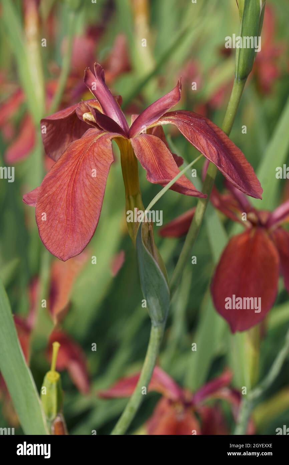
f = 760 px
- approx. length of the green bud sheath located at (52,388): 1 inch
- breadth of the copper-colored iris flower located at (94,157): 3 inches
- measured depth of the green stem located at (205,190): 11 inches
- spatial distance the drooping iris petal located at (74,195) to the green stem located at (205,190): 2 inches
